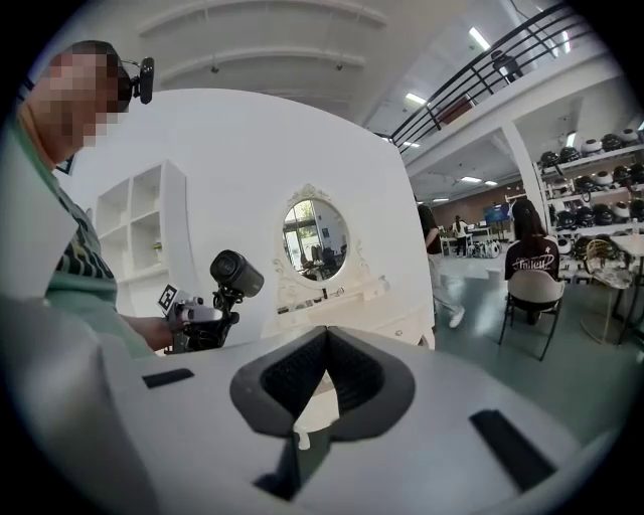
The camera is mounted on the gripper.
How much is the distance from the point at (283, 140) to the hair dryer at (235, 272) (cm)? Return JSON.

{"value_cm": 117.1}

From the point at (258, 236), how far is the point at (422, 145) (cm)? Return JSON.

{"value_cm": 357.2}

Looking at this photo, is the hair dryer at (235, 272) farther from the camera than the point at (422, 261)? Return JSON.

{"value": false}

The point at (283, 140) and the point at (417, 242): which of them is farther from the lens? Return JSON.

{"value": "point at (417, 242)"}

Measure how far the point at (266, 302) and the point at (417, 242) are from each other. Report lengths in cm. Return JSON.

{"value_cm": 136.2}

Report the depth value at the point at (258, 236). Report lengths in cm. Return JSON.

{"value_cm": 94.0}

How far does the point at (266, 302) lie from the point of view of this shot (cm)? Return JSON.

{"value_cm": 93.4}

The point at (422, 145) or the point at (233, 328): which one is nearer the camera? Return JSON.

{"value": "point at (233, 328)"}

